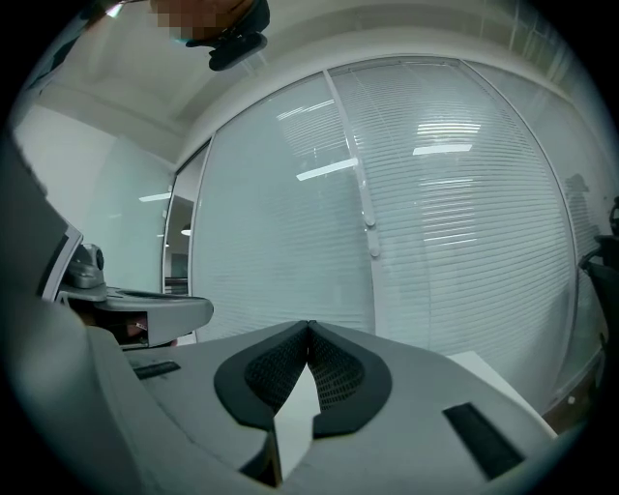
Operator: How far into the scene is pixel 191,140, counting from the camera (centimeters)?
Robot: It's roughly 133.4cm from the lens.
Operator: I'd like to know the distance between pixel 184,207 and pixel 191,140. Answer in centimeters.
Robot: Around 98.3cm.
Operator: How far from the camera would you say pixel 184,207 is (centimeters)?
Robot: Its depth is about 178.2cm.
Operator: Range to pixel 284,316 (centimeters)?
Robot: The depth is 52.5cm.
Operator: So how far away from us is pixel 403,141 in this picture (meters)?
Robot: 0.432m or so.
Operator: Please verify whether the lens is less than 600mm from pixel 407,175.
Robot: Yes.
